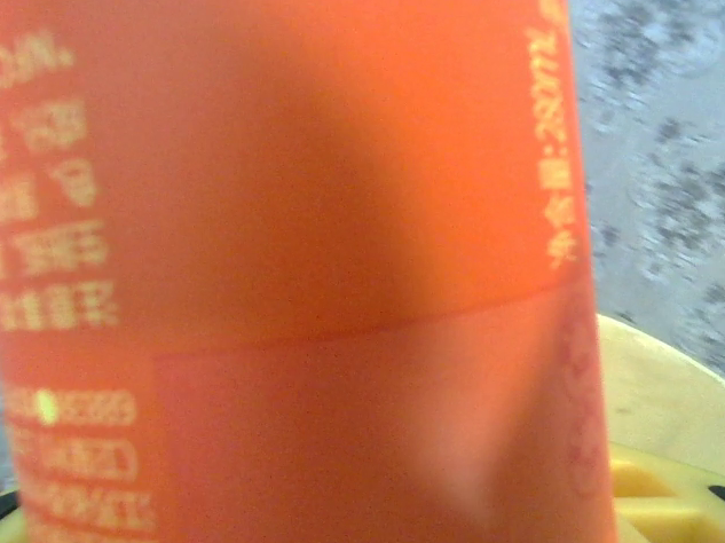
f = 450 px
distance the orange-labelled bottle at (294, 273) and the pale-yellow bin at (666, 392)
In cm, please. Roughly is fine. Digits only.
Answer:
25
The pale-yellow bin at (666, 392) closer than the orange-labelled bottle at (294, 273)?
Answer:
No.
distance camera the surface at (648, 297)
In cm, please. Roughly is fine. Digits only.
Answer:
25
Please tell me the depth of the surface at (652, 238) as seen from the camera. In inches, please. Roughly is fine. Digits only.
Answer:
9
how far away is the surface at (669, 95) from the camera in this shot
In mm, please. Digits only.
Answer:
206
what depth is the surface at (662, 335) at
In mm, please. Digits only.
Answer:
254
